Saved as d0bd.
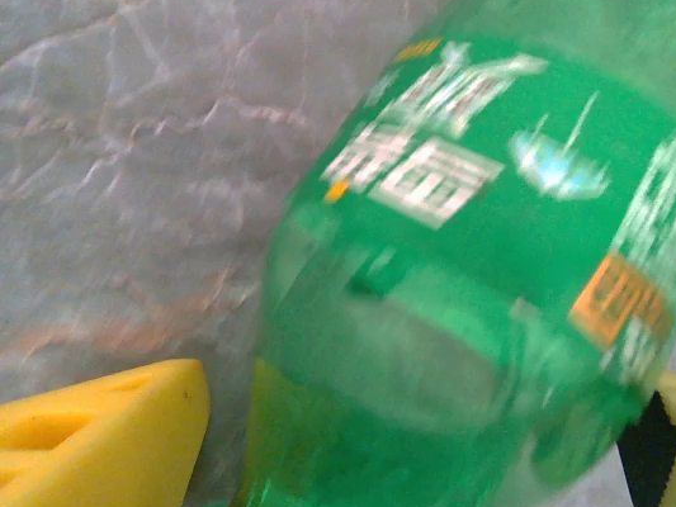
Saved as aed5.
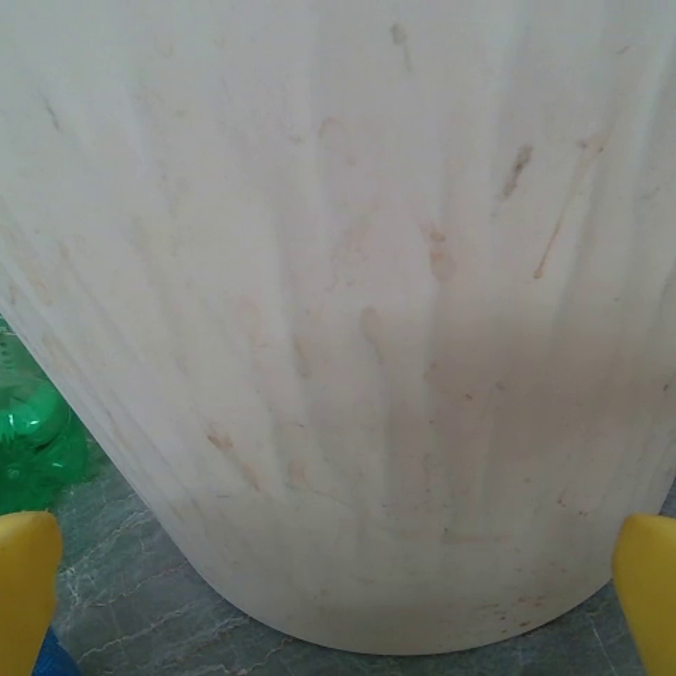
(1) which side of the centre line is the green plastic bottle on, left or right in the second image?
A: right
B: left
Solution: B
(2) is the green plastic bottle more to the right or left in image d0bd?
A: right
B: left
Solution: A
